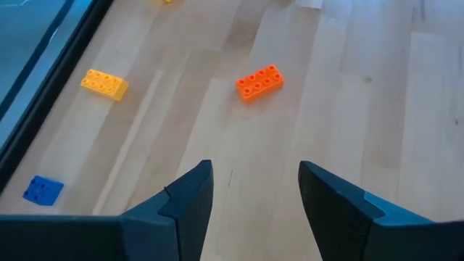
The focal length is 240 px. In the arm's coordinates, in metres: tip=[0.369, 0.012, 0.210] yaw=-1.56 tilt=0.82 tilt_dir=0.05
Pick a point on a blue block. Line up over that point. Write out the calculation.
Blue block: pixel (40, 194)
Spot straight below the gripper: (251, 223)
Offset right in the picture ≈ -0.282 m
Offset up in the picture ≈ 0.037 m
Picture right, in the arm's axes = (cos(yaw), sin(yaw)) = (cos(-1.56), sin(-1.56)) = (0.011, -1.000)
Picture up, in the arm's axes = (-sin(yaw), cos(yaw)) = (1.000, 0.011)
Move = offset right × picture right + offset up × picture up = -0.282 × (0.011, -1.000) + 0.037 × (1.000, 0.011) = (0.034, 0.282) m
New position = tip + move = (0.369, 0.012) + (0.034, 0.282) = (0.403, 0.294) m
Length of the move = √(0.034² + 0.282²) = 0.284 m
Lined up before moving (within 0.02 m)? 0.284 ≥ 0.02, so no
